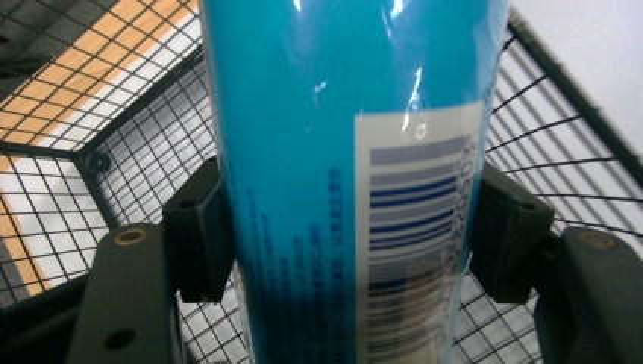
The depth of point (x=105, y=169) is twenty-two centimetres.
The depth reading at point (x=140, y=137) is twenty-one centimetres.
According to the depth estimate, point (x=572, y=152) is sixteen centimetres from the camera.
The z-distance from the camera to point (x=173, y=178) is twenty-one centimetres.
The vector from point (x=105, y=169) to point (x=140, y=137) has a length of three centimetres.
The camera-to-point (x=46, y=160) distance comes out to twenty-one centimetres.
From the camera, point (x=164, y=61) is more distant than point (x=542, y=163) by four centimetres.
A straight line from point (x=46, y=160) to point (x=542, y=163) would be twenty-nine centimetres long.
